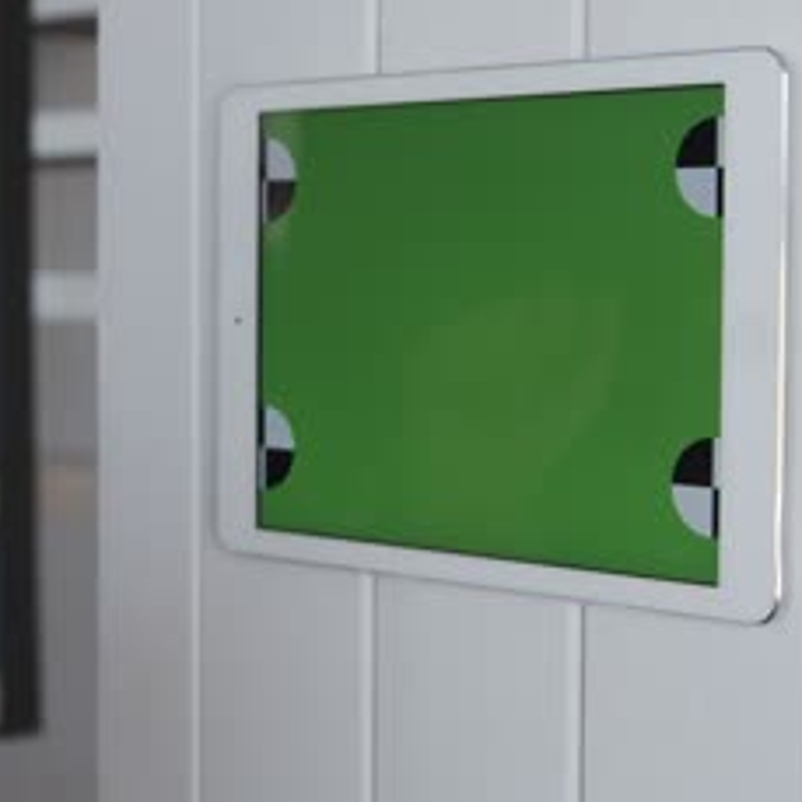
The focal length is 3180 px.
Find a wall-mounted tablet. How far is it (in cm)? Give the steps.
Position in the image: (513, 330)
Edge pixels: (218, 288), (779, 365)
Apparent size = sqrt((779 - 218)^2 + (365 - 288)^2) = 566 px
Physical size ≈ 18.5 cm
Depth = focal length * physical size / apparent size = 3180 * 18.5 / 566 = 103.9 cm
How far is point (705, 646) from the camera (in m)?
1.004
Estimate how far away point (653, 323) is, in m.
1.004
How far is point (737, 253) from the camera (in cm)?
98.2
